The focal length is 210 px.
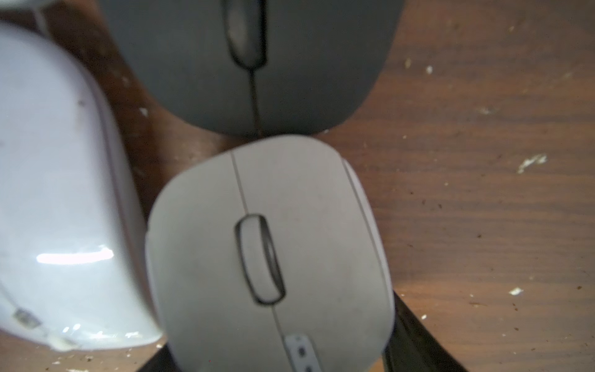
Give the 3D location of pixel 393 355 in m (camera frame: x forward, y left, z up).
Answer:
(0.075, -0.035, -0.059)

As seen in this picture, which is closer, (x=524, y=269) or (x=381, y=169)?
(x=381, y=169)

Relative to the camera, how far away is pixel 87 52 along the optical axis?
5.4 centimetres

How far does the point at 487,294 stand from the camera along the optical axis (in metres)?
0.106

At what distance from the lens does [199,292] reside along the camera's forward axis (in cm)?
5.6

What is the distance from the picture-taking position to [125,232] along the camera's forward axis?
61 millimetres

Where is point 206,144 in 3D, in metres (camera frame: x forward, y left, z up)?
(0.066, 0.029, 0.011)

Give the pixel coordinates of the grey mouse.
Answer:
(270, 257)

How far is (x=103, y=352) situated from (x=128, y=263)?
9.9 centimetres

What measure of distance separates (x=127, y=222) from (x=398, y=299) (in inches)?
3.93

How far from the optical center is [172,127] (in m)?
0.063

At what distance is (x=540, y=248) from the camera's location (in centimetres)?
9.3

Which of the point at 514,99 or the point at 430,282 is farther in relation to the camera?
the point at 430,282

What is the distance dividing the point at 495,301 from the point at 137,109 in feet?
0.574

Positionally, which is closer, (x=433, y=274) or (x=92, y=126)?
(x=92, y=126)

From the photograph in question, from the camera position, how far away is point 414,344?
0.071 meters

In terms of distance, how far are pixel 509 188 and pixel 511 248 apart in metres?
0.033

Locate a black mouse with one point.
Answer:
(251,80)

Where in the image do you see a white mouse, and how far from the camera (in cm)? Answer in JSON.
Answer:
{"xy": [64, 193], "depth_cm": 5.6}

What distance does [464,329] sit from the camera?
11.9 cm
